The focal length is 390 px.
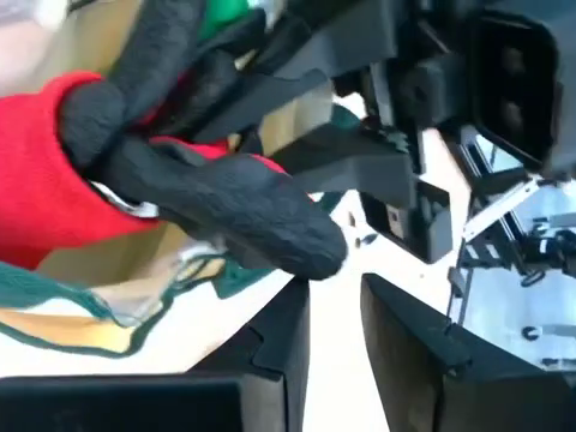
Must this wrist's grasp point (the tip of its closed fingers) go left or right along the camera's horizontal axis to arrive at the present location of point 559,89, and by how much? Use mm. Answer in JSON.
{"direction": "right", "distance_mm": 70}

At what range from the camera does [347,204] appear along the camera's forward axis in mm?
447

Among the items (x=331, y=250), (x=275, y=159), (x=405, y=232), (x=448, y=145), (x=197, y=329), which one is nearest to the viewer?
(x=331, y=250)

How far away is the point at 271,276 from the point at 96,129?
0.844 ft

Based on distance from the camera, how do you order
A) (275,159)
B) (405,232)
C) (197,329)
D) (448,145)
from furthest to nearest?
(448,145) → (197,329) → (405,232) → (275,159)

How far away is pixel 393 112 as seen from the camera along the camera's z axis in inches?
6.68

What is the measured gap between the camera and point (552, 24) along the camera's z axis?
0.113m

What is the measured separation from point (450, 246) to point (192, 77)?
0.144 metres

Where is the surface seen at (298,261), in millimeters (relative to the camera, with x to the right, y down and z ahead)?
(3, 12, 105)

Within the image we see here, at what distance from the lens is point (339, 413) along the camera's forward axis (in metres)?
0.391

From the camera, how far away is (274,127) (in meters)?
0.163

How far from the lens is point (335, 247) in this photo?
4.15 inches

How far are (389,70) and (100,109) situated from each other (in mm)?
112

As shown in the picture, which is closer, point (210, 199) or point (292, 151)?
point (210, 199)

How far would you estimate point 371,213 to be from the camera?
0.224 metres

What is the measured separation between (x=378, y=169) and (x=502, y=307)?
10.780ft

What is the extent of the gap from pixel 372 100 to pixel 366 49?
0.124 ft

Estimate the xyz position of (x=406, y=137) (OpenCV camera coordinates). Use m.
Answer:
(0.051, -0.034, 0.168)

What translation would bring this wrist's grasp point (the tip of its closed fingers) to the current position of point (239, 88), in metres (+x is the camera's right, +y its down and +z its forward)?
(-0.029, -0.065, 0.028)

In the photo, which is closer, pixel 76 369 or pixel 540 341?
pixel 76 369

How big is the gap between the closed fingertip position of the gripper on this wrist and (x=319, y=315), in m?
0.297

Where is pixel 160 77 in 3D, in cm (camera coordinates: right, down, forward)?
(-4.0, -4.3, 12.3)

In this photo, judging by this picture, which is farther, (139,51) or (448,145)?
(448,145)

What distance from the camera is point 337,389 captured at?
39.5cm

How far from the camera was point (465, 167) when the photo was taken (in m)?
0.697

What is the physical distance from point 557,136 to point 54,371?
27.7cm

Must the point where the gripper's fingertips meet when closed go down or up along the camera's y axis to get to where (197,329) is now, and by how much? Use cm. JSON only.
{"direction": "down", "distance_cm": 6.7}
